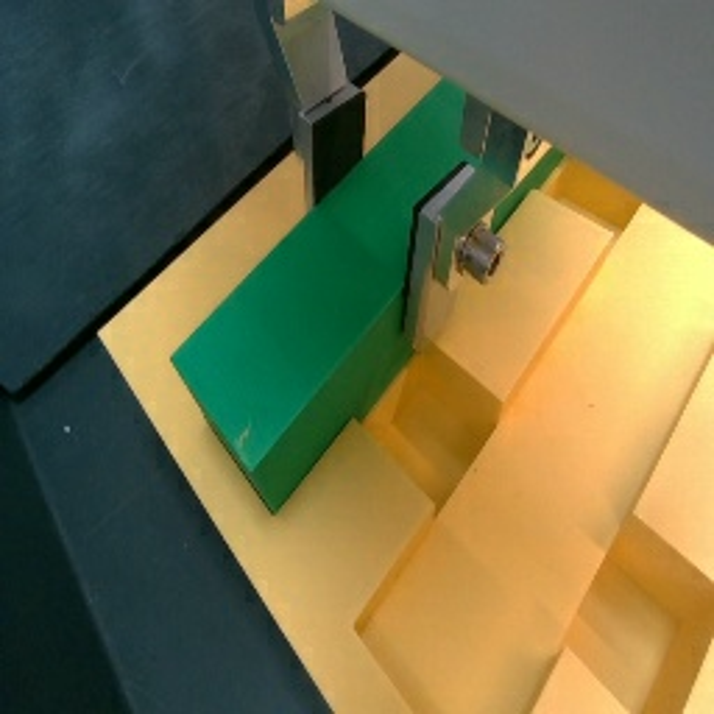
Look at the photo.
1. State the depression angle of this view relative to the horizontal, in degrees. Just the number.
54
